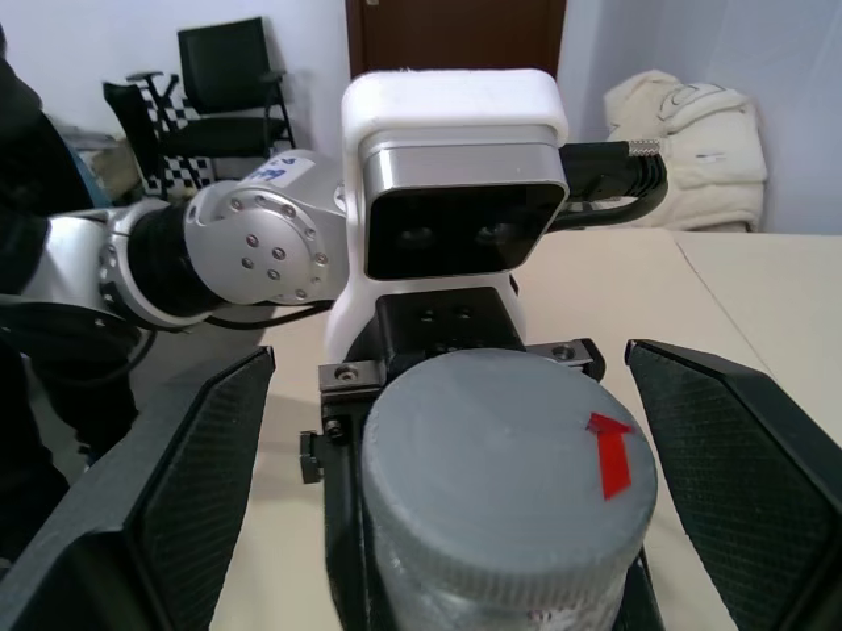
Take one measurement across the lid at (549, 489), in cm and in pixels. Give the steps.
True size ≈ 4.4 cm
Edges: (362, 489), (657, 489)
Size in the image = 657 - 362 = 295 px
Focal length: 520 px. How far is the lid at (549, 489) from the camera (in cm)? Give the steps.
Depth = focal length × true size / size in the image = 520 × 4.4 / 295 = 7.8 cm
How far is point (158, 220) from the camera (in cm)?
24.0
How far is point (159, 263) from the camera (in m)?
0.237
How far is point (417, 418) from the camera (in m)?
0.082
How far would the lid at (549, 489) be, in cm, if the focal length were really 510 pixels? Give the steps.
Depth = focal length × true size / size in the image = 510 × 4.4 / 295 = 7.6 cm
